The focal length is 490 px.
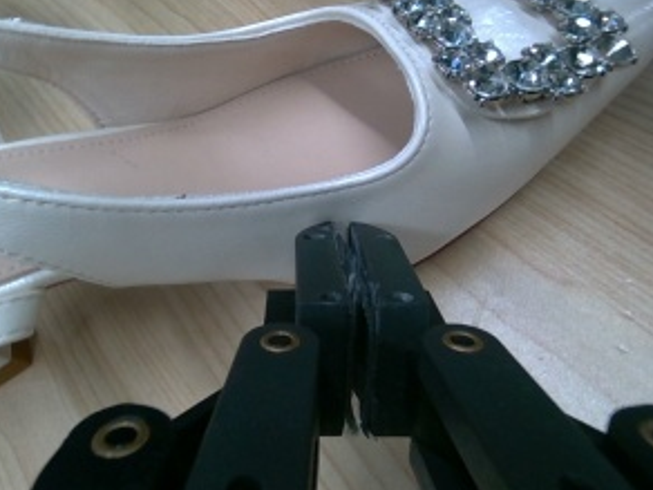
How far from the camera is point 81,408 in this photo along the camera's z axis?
13.6cm

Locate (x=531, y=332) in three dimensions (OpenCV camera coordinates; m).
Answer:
(0.047, 0.020, 0.115)

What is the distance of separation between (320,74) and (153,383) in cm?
10.4

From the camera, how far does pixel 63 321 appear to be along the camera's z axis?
15.2cm

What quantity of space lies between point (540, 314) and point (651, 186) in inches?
1.71

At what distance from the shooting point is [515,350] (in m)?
0.11

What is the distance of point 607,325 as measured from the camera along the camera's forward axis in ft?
0.37

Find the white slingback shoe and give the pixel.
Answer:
(168, 233)

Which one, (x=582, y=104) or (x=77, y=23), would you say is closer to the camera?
(x=582, y=104)

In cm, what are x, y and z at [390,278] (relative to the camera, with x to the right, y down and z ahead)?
(1.0, 0.5, 8.0)

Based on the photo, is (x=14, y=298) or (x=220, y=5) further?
(x=220, y=5)

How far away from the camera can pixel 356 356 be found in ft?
0.26

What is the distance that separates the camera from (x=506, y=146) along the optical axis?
10.1 centimetres

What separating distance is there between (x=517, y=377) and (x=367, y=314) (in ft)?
0.08

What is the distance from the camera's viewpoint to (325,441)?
0.379 feet

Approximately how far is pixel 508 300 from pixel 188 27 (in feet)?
0.56

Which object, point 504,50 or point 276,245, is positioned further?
point 504,50

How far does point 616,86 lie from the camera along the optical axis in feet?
0.42
